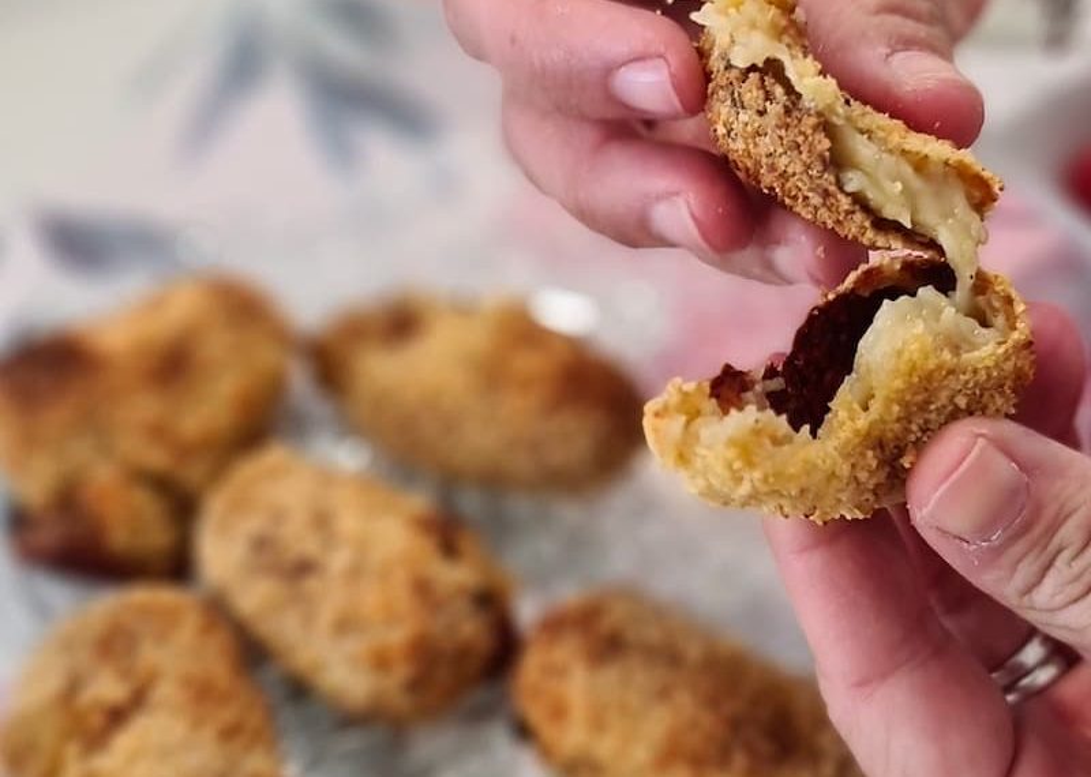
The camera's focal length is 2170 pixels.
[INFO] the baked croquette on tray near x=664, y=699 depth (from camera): 14.9 inches
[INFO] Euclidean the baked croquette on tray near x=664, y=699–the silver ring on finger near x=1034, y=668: 2.7 inches
